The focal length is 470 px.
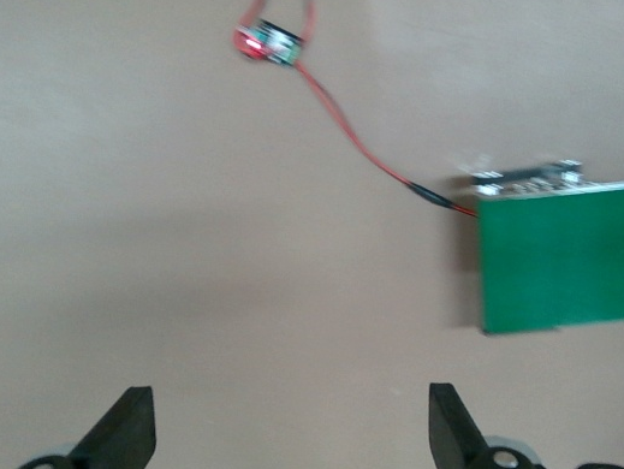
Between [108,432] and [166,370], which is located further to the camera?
[166,370]

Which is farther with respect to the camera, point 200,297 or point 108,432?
point 200,297

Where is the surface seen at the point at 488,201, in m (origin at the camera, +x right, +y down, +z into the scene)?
(0.183, -0.034, 0.477)

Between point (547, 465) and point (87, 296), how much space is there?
64.2 cm

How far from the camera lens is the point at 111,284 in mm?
584

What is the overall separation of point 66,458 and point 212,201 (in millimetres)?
458

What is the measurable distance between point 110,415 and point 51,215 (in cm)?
51.0

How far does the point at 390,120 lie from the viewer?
52.7 centimetres

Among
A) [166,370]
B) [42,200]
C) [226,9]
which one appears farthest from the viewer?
[166,370]

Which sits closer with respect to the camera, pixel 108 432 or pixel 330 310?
pixel 108 432

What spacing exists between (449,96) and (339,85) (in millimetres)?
125

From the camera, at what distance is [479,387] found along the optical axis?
0.600m

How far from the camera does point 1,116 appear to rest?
21.27 inches

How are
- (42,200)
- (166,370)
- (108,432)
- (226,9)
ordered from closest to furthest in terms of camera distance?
(108,432) → (226,9) → (42,200) → (166,370)

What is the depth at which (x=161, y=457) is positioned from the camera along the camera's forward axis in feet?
2.093

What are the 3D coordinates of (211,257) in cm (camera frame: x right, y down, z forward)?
(-12.3, 2.8, 57.2)

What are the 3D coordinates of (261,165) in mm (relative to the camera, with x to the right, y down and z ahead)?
(-59, -81, 544)

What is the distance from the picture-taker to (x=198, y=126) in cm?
53.6

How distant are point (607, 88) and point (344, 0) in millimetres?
313

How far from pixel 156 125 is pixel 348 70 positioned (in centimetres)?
22.8

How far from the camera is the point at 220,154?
54.3 cm

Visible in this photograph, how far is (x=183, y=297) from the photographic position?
0.585 meters

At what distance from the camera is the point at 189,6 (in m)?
0.506
